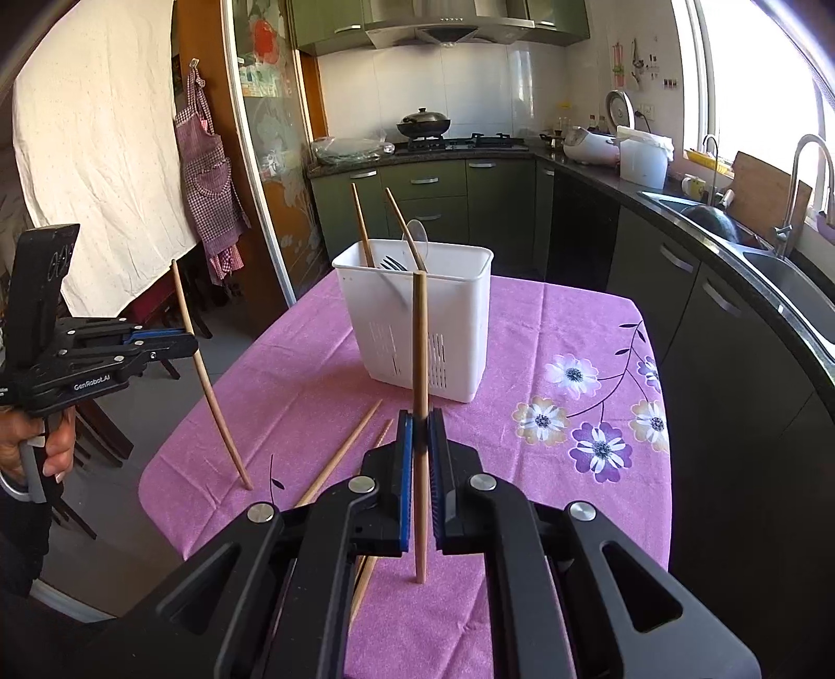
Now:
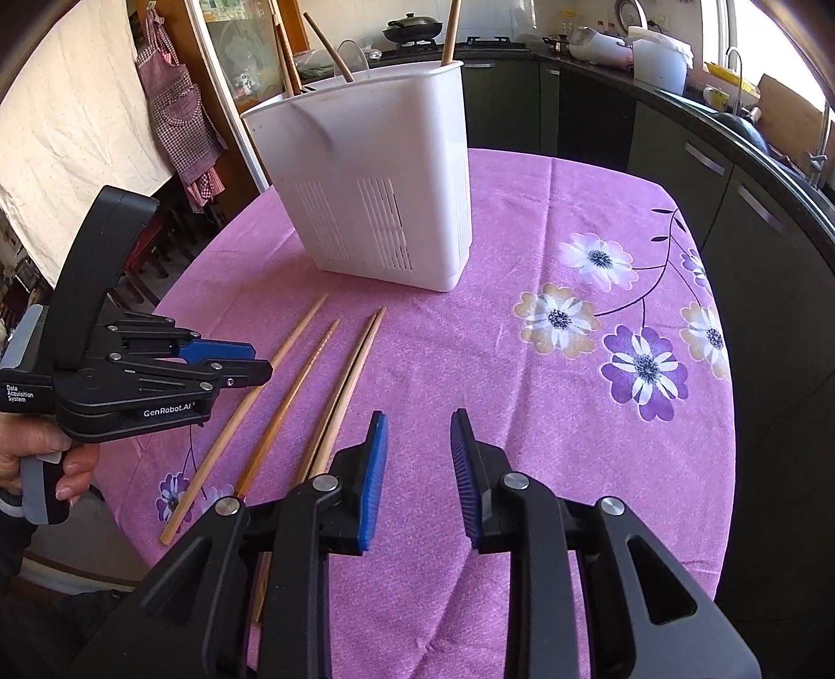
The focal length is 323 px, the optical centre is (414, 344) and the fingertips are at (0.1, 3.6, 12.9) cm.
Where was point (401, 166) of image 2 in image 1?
[451, 329]
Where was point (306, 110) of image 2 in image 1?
[391, 282]
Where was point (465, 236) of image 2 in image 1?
[482, 365]
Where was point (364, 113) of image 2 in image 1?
[433, 295]
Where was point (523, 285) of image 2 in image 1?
[518, 398]
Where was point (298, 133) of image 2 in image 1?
[381, 294]
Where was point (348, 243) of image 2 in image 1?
[402, 367]
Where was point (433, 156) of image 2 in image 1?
[472, 325]
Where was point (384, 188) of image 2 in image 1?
[436, 339]
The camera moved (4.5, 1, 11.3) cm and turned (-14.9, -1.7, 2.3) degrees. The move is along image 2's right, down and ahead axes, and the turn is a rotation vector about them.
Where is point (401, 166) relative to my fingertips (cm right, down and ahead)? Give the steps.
In image 1: (451, 329)
Lens distortion: too large to triangulate
Depth by eye ≈ 15.7 cm
Right of the camera ≈ -0.7 cm
Down from the camera ≈ -9.7 cm
Offset = (right, down, depth) - fingertips = (-0.7, -9.7, 15.7) - (0.1, 3.6, 12.9) = (-0.8, -13.3, 2.8) cm
If I closed now, would that point be between the fingertips? no
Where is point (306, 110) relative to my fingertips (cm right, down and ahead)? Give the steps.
In image 1: (391, 282)
Lens distortion: too large to triangulate
Depth by eye ≈ 13.8 cm
Right of the camera ≈ -6.1 cm
Down from the camera ≈ -13.2 cm
Offset = (right, down, depth) - fingertips = (-6.1, -13.2, 13.8) - (0.1, 3.6, 12.9) = (-6.2, -16.8, 0.9) cm
If I closed now, would that point be between the fingertips? no
